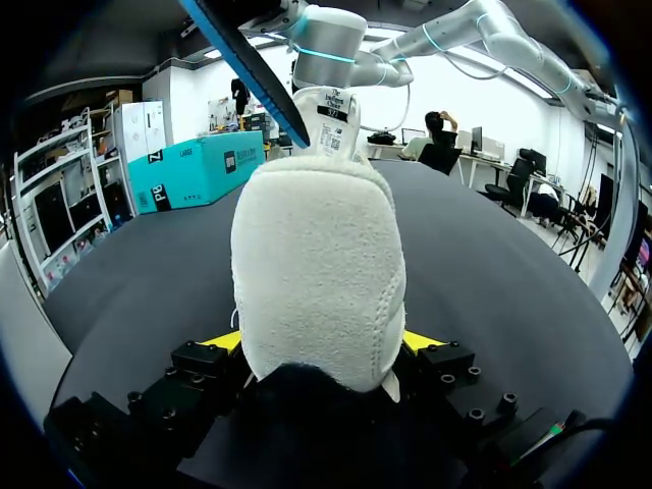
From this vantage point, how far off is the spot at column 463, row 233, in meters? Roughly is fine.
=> 0.27 meters
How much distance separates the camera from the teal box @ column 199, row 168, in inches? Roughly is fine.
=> 15 inches
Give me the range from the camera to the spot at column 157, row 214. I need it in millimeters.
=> 425 millimeters
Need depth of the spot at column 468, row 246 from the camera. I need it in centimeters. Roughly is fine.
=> 24 centimeters
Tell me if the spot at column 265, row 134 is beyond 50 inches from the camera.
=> Yes
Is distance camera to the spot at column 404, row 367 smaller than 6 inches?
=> Yes
